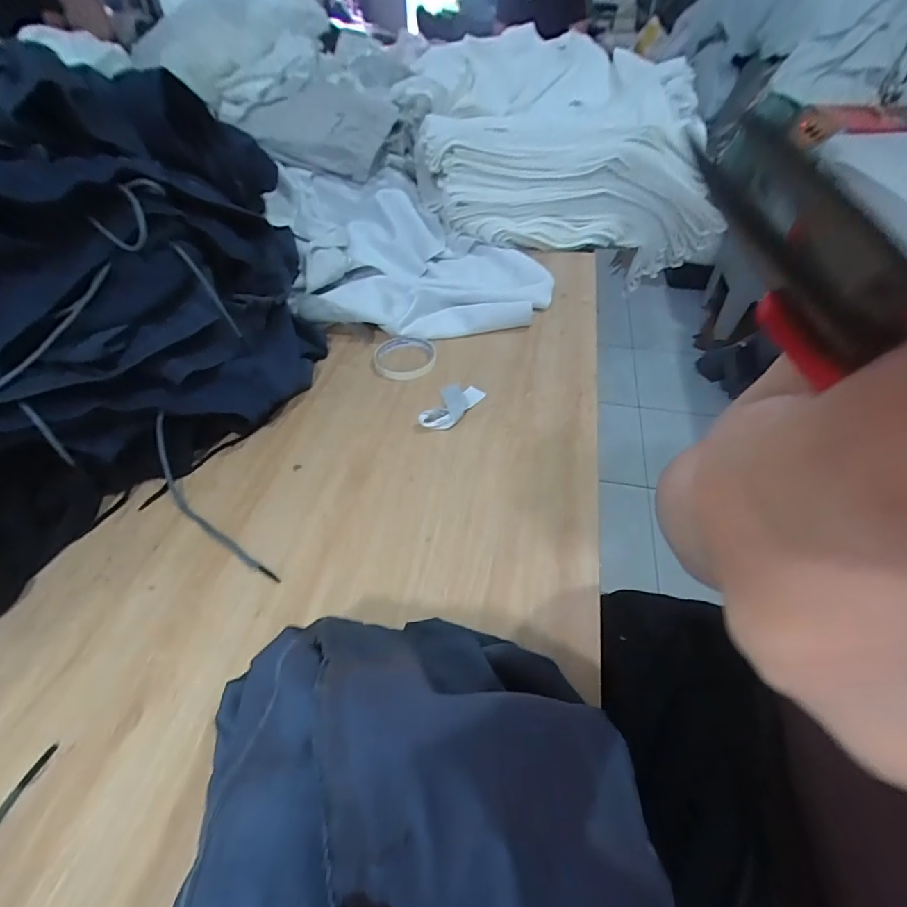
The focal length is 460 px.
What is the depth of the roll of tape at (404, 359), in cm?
65.1
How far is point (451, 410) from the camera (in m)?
0.572
